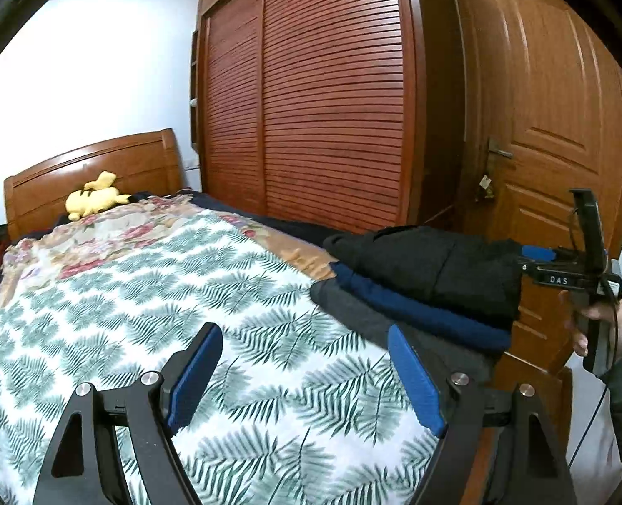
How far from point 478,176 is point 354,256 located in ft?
2.93

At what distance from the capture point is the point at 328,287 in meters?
0.49

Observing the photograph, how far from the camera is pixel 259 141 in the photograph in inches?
40.90

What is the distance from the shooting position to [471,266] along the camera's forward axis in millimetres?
352

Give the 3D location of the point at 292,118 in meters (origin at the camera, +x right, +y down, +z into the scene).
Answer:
(-0.067, -0.501, 0.874)

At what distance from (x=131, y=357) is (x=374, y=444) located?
1.532 ft

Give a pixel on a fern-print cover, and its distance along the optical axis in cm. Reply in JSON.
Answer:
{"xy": [153, 298], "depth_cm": 57.4}

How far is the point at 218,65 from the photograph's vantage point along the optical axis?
3.689 feet

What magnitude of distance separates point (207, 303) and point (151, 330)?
15.0cm

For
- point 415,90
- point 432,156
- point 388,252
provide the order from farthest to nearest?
1. point 432,156
2. point 415,90
3. point 388,252

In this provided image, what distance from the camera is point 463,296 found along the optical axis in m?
0.32

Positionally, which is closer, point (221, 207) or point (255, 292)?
point (255, 292)

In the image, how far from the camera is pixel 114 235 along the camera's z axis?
1018mm

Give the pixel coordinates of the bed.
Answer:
(80, 178)

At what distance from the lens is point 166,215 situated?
1.19 m

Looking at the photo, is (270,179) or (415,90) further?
(270,179)

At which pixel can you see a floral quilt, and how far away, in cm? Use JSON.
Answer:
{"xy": [115, 236], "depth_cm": 100.7}

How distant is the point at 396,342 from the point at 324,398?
11.74 inches

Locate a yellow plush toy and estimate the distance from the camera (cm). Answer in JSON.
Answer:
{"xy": [94, 198], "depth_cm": 112.7}

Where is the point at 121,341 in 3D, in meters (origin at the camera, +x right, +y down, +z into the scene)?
(-0.413, 0.190, 0.427)

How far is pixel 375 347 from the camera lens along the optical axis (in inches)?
16.67
